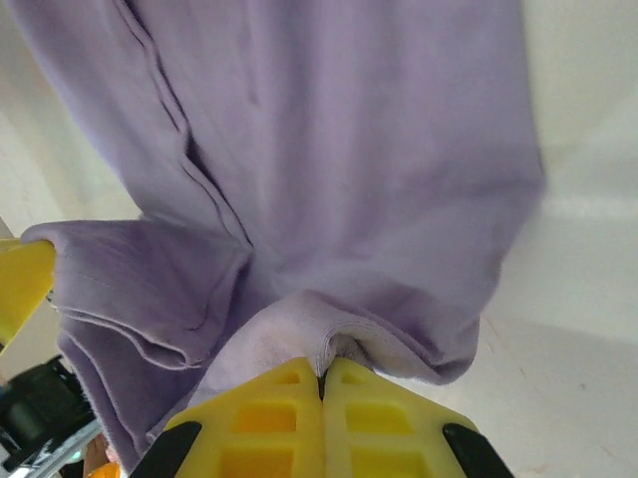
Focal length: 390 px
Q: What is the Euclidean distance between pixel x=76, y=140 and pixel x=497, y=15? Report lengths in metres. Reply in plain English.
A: A straight line from pixel x=76, y=140 to pixel x=497, y=15 would be 0.292 meters long.
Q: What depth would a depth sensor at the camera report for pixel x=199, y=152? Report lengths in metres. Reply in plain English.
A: The camera's distance to pixel x=199, y=152 comes out to 0.199 meters.
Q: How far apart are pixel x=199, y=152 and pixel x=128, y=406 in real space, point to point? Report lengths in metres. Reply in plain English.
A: The straight-line distance between pixel x=199, y=152 and pixel x=128, y=406 is 0.124 meters.
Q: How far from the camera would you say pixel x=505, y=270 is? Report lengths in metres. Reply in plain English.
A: Seen from the camera, pixel x=505, y=270 lies at a depth of 0.136 meters.
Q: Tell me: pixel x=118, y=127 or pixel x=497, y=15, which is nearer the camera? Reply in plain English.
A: When pixel x=118, y=127 and pixel x=497, y=15 are compared by distance to the camera, the closer is pixel x=497, y=15.
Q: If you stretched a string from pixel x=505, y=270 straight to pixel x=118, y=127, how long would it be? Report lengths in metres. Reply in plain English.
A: The distance of pixel x=505, y=270 from pixel x=118, y=127 is about 0.208 meters.
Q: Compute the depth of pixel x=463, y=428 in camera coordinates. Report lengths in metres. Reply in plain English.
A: The camera's distance to pixel x=463, y=428 comes out to 0.062 meters.
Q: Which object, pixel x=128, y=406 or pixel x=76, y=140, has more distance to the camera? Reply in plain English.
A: Of pixel x=128, y=406 and pixel x=76, y=140, the camera is farther from pixel x=76, y=140.
